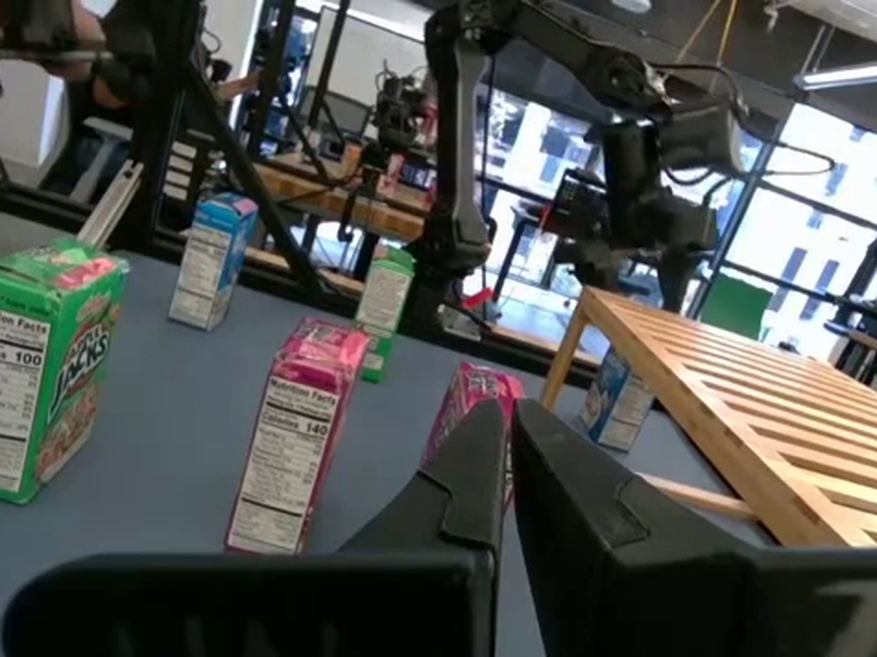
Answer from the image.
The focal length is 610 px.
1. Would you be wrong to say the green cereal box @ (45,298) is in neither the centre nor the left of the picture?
Yes
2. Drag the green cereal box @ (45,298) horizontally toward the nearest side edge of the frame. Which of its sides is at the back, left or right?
Right
